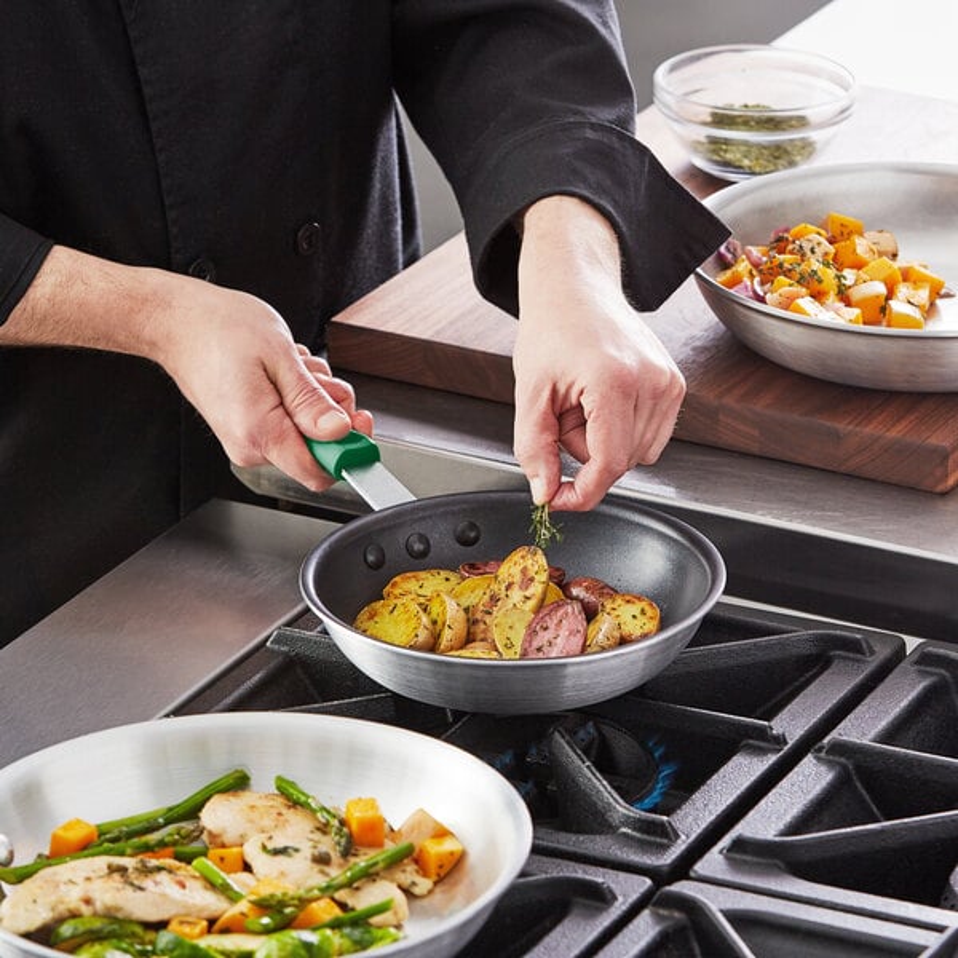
The glass bowl at pixel <752, 106> is at a depth of 7 ft.
Between the asparagus spear at pixel <337, 878> and the frying pan at pixel <495, 535>, the more distant from the lens is the frying pan.
Out of the glass bowl at pixel <752, 106> and the potato wedge at pixel <511, 589>, the one that is bigger in person is the glass bowl.
